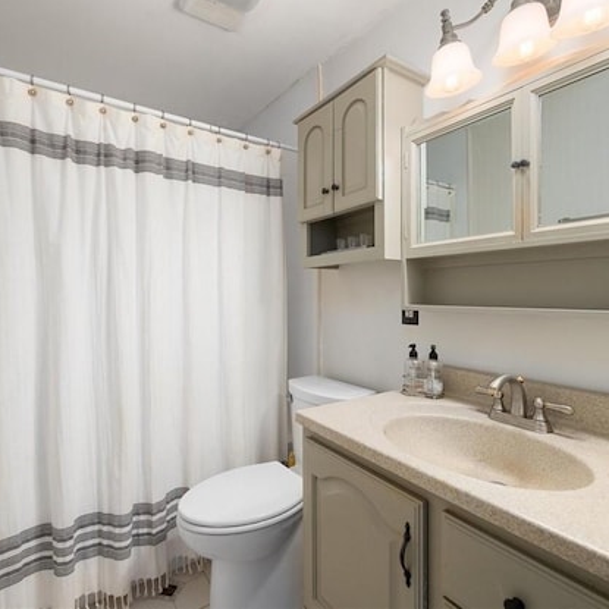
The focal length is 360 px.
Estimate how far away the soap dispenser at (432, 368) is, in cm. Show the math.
Edges: (434, 344), (434, 398)
Real size ≈ 19.0 cm
Apparent size = 398 - 344 = 54 px
Distance = focal length · real size / apparent size = 360 · 19.0 / 54 = 126.7 cm
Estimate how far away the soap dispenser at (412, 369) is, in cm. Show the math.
Edges: (412, 343), (410, 395)
Real size ≈ 19.2 cm
Apparent size = √((412 - 410)² + (395 - 343)²) = 52 px
Distance = focal length · real size / apparent size = 360 · 19.2 / 52 = 132.9 cm
